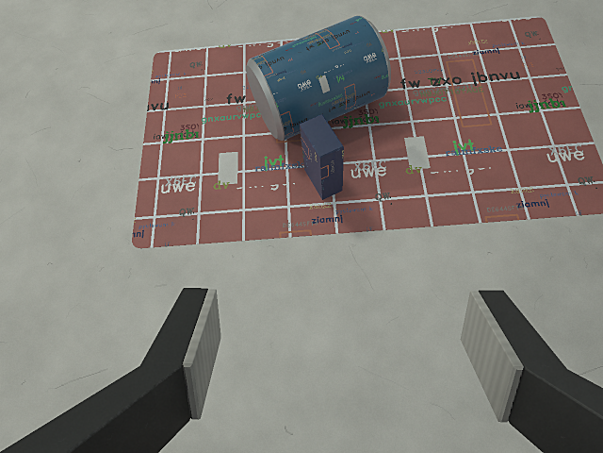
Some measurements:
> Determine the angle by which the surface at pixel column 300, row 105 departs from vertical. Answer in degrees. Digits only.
28
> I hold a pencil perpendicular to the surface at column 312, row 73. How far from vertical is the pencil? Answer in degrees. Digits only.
31
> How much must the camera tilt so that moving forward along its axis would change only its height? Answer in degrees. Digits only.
25
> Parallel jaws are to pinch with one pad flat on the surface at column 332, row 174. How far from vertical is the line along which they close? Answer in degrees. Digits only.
90
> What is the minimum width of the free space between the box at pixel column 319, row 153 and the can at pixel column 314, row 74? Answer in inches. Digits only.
0.8
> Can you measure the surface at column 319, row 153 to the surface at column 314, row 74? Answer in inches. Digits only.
3.0
